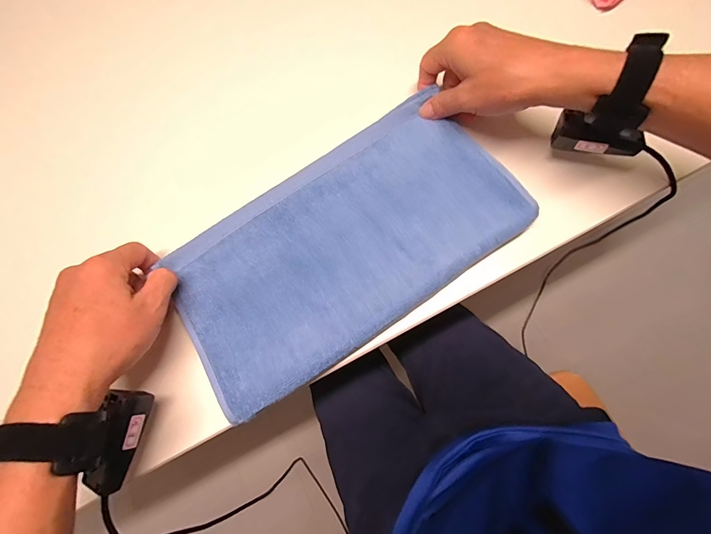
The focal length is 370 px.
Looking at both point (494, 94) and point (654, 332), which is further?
point (654, 332)

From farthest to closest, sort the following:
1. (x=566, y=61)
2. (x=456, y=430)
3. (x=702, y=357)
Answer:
1. (x=702, y=357)
2. (x=456, y=430)
3. (x=566, y=61)

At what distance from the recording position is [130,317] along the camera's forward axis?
0.903 feet

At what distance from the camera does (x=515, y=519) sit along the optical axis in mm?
305

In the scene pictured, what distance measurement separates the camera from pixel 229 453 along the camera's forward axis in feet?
3.025

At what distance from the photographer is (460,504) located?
0.389 m

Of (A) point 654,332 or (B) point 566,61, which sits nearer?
(B) point 566,61

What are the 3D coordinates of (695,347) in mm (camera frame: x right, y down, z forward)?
(1238, 292, 1344)

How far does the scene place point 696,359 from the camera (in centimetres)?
135.1

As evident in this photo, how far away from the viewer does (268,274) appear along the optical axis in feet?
1.133

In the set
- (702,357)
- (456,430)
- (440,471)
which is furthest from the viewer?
(702,357)

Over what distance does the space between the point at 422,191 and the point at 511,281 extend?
0.810m

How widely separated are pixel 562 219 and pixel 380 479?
1.355 ft

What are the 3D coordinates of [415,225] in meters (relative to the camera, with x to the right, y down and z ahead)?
(0.058, -0.040, 0.353)

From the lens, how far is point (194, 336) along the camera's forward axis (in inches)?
13.02

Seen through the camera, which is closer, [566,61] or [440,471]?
[566,61]

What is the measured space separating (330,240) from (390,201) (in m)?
0.070

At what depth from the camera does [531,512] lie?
301mm

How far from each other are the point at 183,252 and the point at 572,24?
87.9cm

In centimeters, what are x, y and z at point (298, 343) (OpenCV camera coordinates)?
(-5.0, 6.7, 32.4)

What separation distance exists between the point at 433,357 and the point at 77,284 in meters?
0.446

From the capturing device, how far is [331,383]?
547 mm

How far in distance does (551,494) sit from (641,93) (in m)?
0.320
